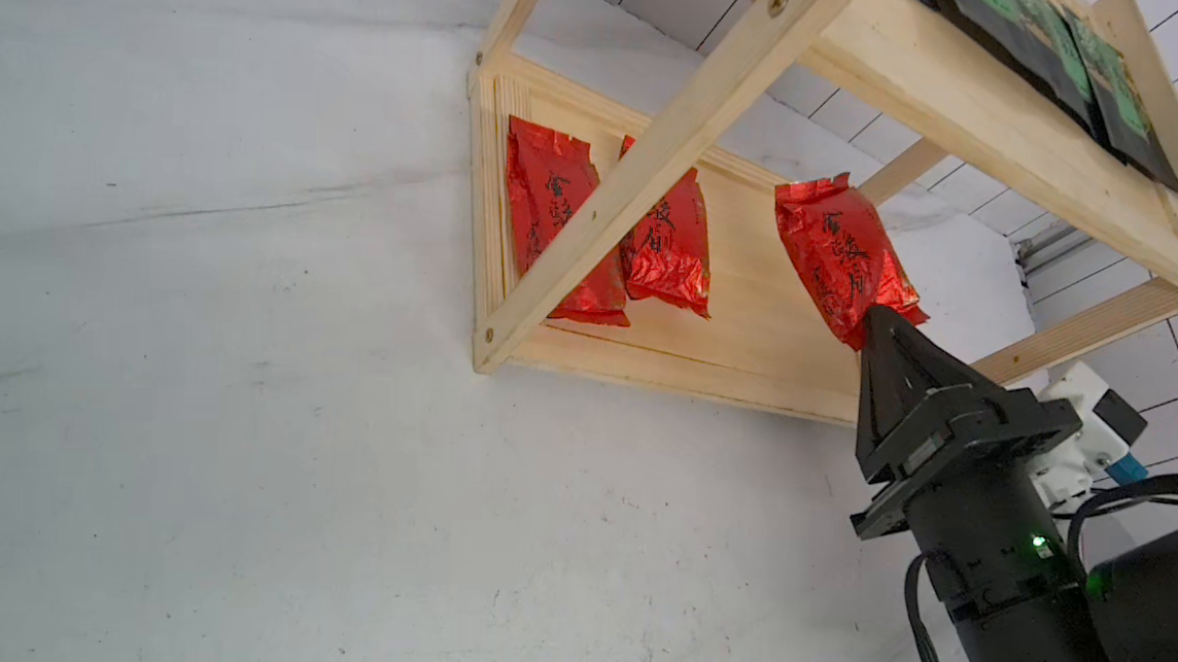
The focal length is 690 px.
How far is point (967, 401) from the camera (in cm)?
28.8
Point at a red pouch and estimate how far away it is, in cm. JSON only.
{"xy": [838, 247], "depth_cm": 35.5}
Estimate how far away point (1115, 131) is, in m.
0.327
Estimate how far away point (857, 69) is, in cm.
19.5
